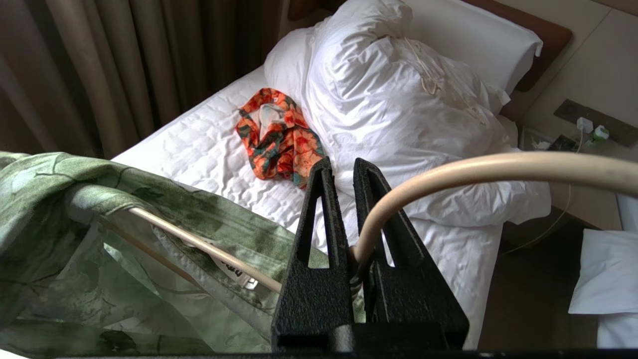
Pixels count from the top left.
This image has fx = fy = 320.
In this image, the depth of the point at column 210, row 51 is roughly 1.97 metres.
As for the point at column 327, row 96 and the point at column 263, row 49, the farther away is the point at column 263, row 49.
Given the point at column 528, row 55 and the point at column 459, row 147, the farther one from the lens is the point at column 528, row 55.
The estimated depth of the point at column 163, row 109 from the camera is 1.81 metres.
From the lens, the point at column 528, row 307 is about 1.67 metres away.
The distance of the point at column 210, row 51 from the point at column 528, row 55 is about 1.68 metres.
